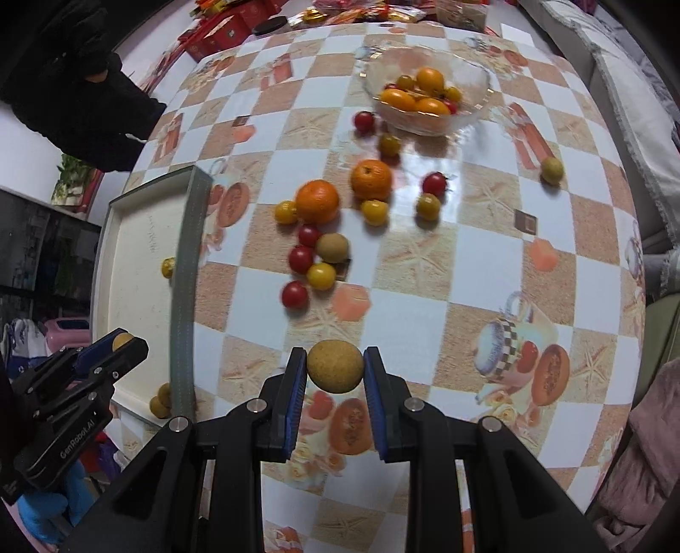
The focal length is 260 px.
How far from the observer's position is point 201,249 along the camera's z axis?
0.842ft

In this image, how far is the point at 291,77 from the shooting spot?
27.1 centimetres

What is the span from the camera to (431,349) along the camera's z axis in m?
0.187

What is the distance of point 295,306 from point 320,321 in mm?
24

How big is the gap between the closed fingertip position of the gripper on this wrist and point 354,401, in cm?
8.6

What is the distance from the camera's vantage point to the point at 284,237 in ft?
0.762

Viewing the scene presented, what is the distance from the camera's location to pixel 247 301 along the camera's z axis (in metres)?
0.233

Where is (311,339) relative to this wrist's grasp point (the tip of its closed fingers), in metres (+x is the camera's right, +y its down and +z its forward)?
(-0.019, 0.004, 0.083)

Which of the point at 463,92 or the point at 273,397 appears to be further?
the point at 463,92

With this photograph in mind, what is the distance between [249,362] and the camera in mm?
224

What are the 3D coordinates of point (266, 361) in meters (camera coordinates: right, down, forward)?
(-0.060, 0.063, 0.220)

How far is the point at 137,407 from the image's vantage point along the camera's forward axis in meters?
0.250

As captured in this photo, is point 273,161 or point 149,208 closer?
point 273,161

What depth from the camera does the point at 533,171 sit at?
18.0 centimetres

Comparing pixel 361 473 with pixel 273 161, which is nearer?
pixel 361 473

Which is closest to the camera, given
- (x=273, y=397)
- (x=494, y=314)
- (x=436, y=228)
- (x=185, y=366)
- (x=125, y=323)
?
(x=273, y=397)

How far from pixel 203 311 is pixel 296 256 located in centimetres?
12.2

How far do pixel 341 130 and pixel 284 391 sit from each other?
0.253 meters

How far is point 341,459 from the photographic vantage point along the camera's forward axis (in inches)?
7.50

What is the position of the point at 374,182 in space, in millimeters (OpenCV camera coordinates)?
(32, -84, 190)

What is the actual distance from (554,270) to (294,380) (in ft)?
0.736

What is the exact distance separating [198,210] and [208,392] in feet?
0.633

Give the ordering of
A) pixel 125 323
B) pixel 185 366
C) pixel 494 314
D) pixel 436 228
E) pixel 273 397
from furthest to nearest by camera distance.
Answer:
pixel 125 323 > pixel 185 366 > pixel 436 228 > pixel 494 314 > pixel 273 397

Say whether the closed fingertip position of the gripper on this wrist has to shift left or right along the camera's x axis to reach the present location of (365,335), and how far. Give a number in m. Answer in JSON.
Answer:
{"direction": "right", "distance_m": 0.024}

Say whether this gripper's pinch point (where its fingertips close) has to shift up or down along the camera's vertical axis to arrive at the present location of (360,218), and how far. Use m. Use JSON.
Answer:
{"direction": "up", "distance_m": 0.097}

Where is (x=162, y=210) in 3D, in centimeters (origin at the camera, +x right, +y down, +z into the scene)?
(-22.4, -10.5, 27.9)

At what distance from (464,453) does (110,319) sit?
435mm
